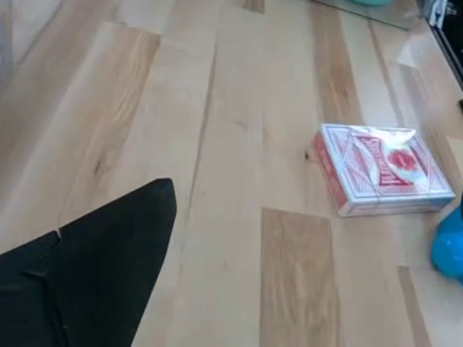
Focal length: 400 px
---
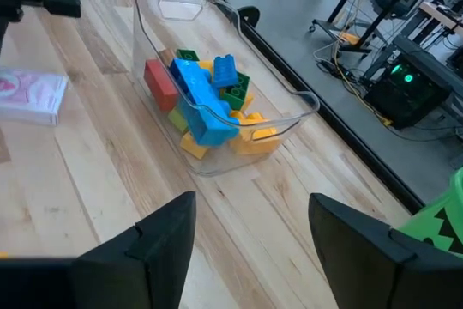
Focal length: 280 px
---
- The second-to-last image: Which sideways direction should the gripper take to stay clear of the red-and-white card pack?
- left
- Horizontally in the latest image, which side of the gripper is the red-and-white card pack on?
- left
